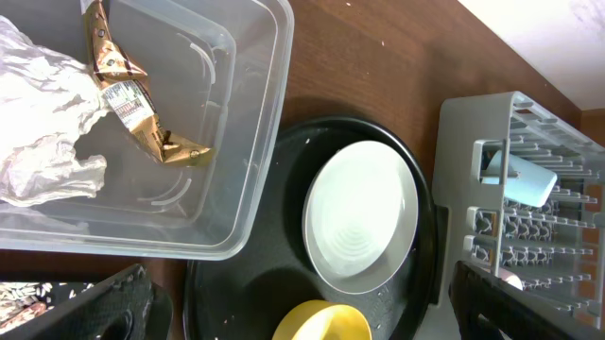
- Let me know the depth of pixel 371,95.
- Estimated at 41.0 cm.
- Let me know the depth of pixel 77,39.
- Estimated at 23.0 cm.
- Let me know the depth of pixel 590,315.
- Estimated at 65.1 cm.
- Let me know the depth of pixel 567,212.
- Estimated at 69.6 cm.
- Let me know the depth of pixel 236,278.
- Estimated at 30.7 cm.
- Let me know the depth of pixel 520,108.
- Estimated at 45.0 cm.
